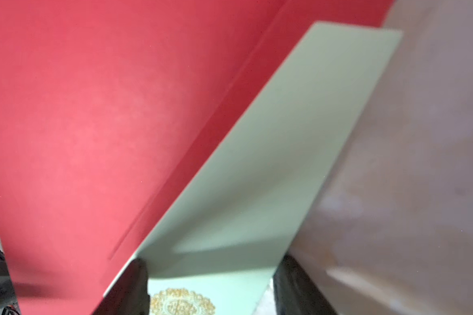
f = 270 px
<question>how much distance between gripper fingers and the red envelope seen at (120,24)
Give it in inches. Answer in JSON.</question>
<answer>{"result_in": 3.2}</answer>
